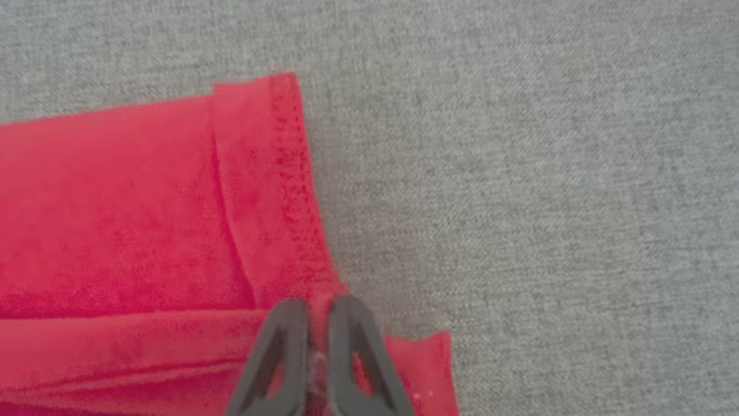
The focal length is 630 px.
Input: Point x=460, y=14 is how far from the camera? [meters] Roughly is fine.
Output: Around 0.17 m.
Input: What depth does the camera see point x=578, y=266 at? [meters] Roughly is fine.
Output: Around 0.15 m.
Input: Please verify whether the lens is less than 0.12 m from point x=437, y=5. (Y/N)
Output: N.
